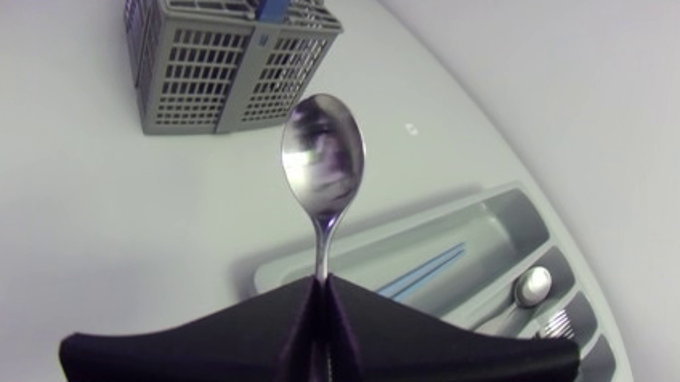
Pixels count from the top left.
- I'd like the distance from the camera to point 273,186. Tell me briefly.
- I'd estimate 30.6 centimeters.
- Give me the depth of the organizer at 502,223. Tell me briefly.
- I'd say 43.5 centimeters.
- Which is the far one, point 611,172 or the spoon at 321,159? Tell me briefly.
- Point 611,172.
